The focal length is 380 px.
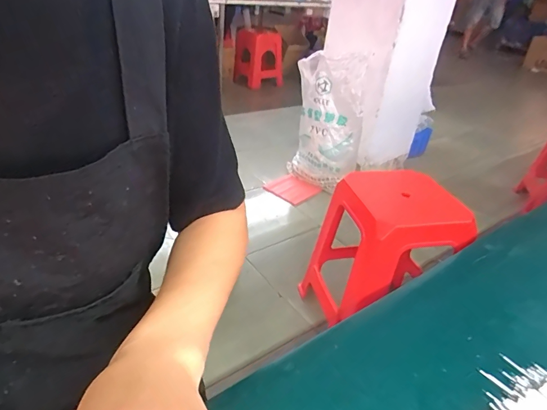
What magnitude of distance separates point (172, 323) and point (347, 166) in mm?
1686

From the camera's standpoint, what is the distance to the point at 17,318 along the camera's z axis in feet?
0.731

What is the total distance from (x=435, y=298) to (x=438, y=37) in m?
1.864

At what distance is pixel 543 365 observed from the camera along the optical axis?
28.6cm

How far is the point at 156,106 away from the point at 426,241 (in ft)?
2.593

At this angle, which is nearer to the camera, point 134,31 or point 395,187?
point 134,31

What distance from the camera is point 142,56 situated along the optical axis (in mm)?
221

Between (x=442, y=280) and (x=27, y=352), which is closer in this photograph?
(x=27, y=352)

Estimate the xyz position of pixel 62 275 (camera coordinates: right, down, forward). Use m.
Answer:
(-0.124, 0.041, 0.223)

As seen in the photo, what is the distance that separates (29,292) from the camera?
216 mm

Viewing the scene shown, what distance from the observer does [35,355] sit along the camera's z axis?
0.829 feet

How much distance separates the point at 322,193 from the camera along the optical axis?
6.056 feet

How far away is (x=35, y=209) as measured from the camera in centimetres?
18.7

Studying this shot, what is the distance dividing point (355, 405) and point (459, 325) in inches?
4.75

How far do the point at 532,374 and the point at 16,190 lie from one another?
0.342 m

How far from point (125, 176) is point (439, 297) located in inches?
11.06

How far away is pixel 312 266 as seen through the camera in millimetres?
1195

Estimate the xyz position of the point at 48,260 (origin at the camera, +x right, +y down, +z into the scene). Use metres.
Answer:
(-0.126, 0.031, 0.212)

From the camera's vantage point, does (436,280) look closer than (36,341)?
No

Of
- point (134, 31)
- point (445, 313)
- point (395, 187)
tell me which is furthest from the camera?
point (395, 187)

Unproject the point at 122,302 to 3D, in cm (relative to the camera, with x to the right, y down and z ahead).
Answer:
(-11.8, 7.7, 29.8)

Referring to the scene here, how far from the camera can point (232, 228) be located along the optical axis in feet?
1.159

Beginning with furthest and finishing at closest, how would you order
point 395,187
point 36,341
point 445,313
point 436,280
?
point 395,187 > point 436,280 > point 445,313 > point 36,341
